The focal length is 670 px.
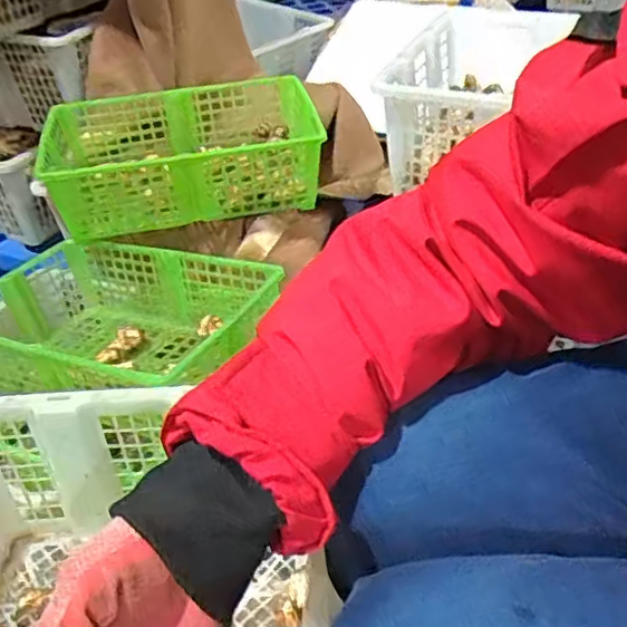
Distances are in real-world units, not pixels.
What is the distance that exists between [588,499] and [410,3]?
139.3cm

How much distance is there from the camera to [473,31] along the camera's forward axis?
4.681ft

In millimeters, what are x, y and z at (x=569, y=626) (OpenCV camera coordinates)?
(99, 121, 258)

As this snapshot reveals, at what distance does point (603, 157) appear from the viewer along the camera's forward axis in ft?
0.94

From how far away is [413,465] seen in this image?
13.82 inches

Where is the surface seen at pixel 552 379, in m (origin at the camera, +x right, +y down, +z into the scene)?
(0.134, 0.037, 0.372)

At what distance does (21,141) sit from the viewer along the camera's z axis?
1124mm

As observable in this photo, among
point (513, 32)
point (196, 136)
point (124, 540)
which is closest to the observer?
point (124, 540)

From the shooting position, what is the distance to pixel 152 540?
29.8 cm

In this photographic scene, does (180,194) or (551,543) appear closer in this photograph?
(551,543)

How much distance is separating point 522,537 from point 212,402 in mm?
173

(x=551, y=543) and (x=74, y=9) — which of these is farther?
(x=74, y=9)

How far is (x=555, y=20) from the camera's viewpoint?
1430 mm

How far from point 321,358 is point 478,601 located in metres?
0.13

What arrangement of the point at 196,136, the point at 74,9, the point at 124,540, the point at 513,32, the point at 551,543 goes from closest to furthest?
the point at 124,540
the point at 551,543
the point at 196,136
the point at 74,9
the point at 513,32

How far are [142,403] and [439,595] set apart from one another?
35.1cm

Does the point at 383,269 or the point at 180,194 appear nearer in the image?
the point at 383,269

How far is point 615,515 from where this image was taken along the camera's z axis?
33.8cm

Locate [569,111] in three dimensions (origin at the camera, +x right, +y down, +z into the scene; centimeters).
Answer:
(11.4, -9.0, 29.7)

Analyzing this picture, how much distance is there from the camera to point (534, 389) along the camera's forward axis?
0.37 m

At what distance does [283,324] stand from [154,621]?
0.15m

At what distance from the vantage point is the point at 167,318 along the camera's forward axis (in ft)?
2.76

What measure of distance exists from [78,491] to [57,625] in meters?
0.36
